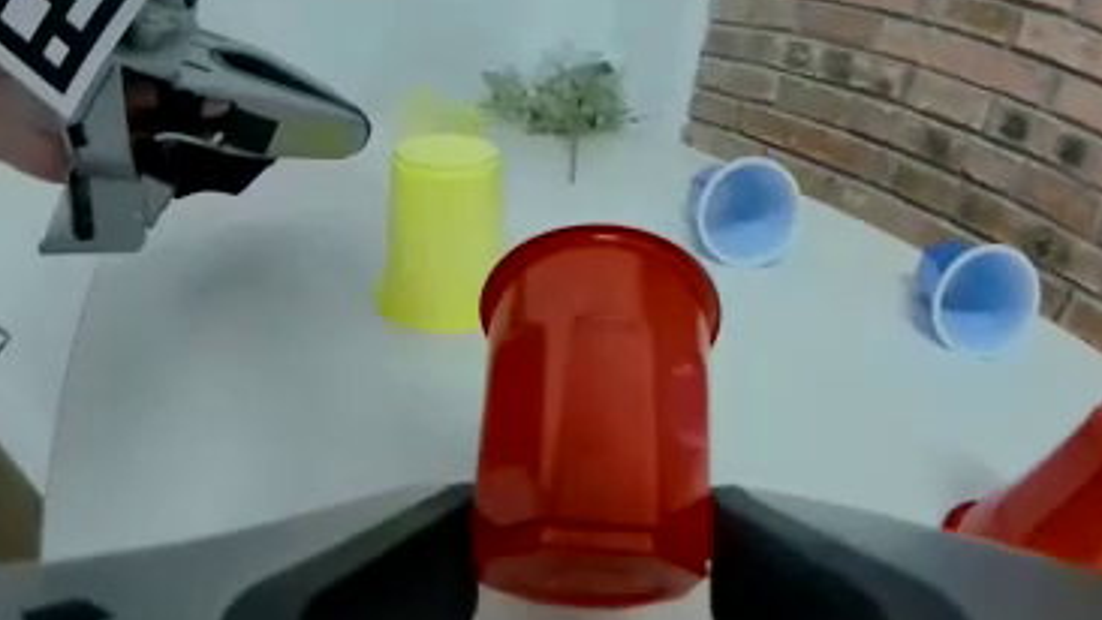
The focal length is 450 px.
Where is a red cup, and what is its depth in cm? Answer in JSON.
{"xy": [597, 317], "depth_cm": 10.2}
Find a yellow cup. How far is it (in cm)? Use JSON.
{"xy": [444, 197], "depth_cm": 18.0}
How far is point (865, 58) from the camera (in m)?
0.55
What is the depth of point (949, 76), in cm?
47.1
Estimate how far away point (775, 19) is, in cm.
63.5
